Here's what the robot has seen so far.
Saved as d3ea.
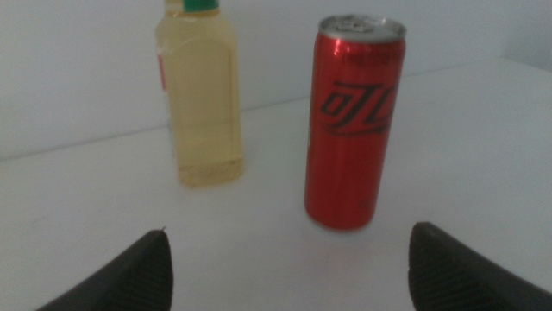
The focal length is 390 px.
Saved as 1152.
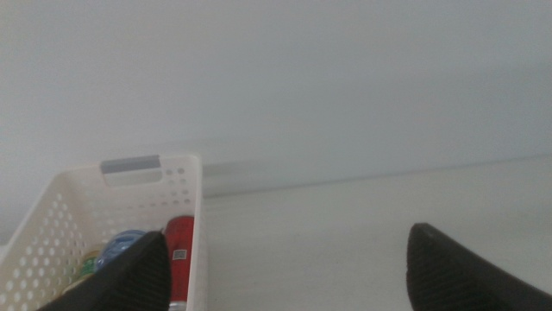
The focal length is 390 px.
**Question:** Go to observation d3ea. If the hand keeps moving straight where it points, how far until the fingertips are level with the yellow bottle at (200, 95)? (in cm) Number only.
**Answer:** 19.9

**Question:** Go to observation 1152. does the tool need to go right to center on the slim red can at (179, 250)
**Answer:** no

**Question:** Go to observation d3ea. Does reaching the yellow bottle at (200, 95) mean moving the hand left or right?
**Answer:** left

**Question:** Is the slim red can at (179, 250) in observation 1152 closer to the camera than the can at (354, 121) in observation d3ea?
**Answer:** no

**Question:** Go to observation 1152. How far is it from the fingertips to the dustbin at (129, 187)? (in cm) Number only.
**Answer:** 42.8

